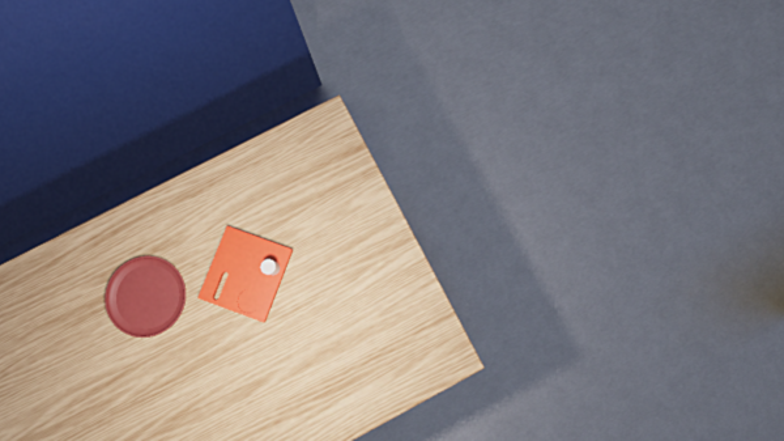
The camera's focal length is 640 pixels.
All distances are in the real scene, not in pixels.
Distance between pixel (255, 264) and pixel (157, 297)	18.6 cm
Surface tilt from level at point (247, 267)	0 deg
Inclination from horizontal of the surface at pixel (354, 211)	0 deg
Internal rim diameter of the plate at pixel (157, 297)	13.7 cm
